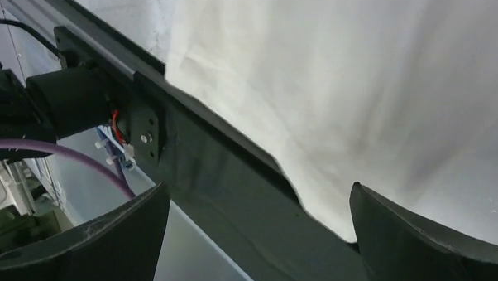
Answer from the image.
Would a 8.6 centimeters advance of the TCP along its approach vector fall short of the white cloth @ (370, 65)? no
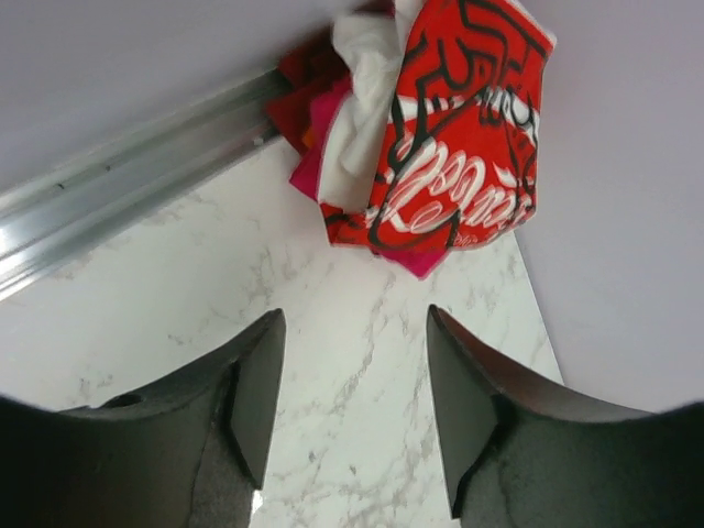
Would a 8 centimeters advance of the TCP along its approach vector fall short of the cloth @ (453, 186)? yes
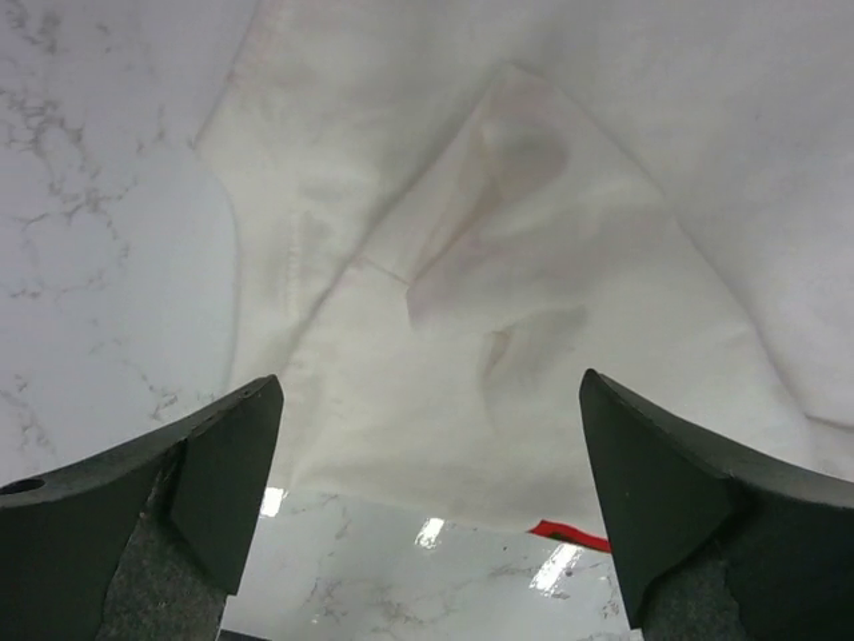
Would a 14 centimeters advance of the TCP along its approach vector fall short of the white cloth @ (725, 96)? no
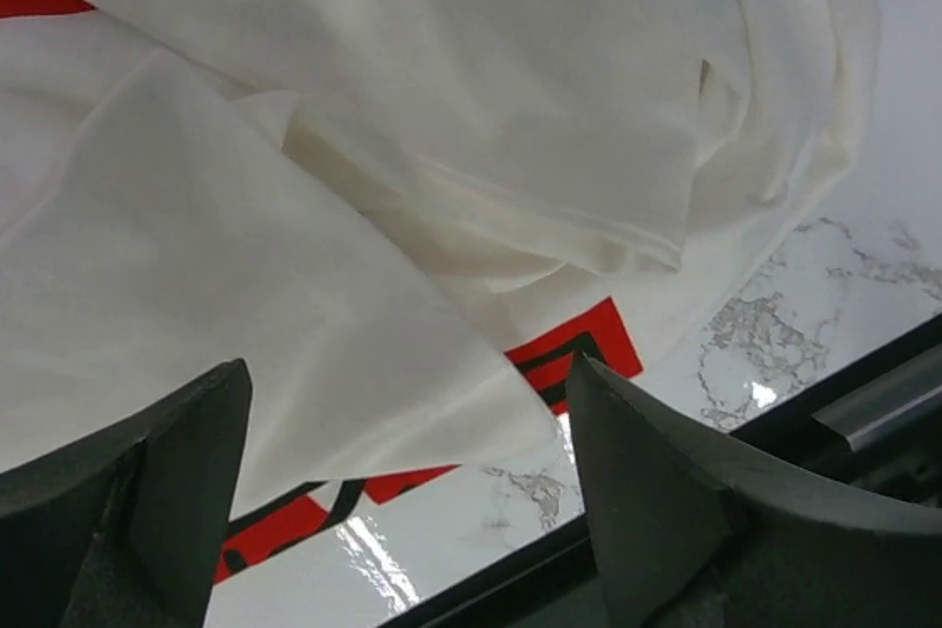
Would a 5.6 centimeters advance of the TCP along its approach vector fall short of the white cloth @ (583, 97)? yes
